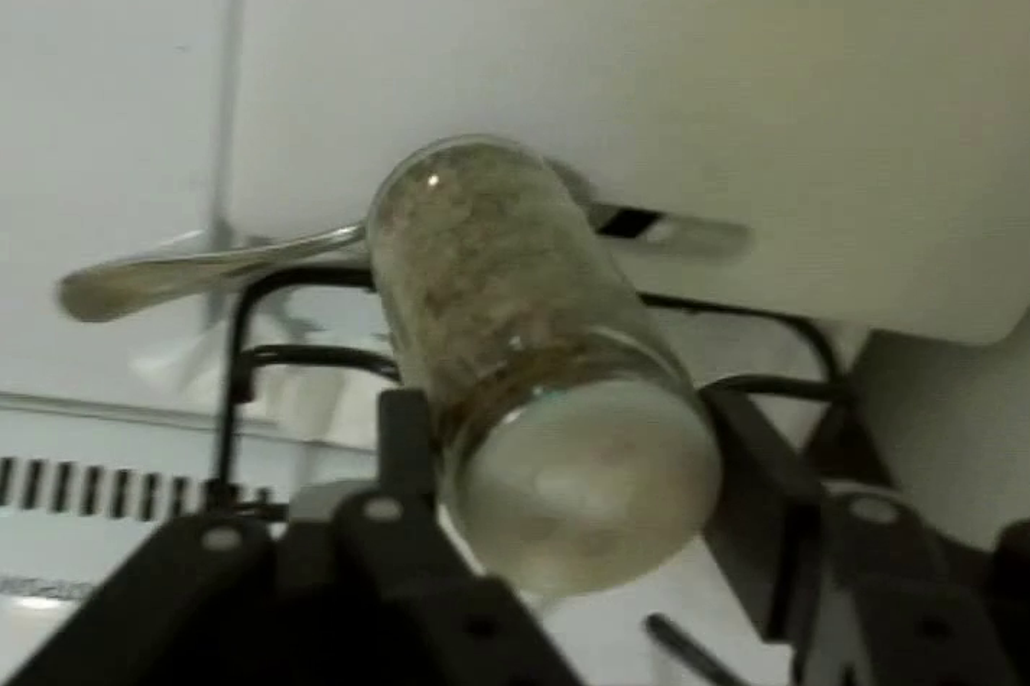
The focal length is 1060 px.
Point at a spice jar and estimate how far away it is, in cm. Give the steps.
Position in the image: (510, 273)
Endpoints: (427, 400), (652, 320)
Span in the image = √((652 − 427)² + (400 − 320)²) = 239 px
Physical span ≈ 3.8 cm
Depth = focal length × physical span ÷ span in the image = 1060 × 3.8 ÷ 239 = 16.9 cm
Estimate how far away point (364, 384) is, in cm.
39.3
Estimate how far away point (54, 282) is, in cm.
39.0
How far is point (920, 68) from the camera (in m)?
0.323
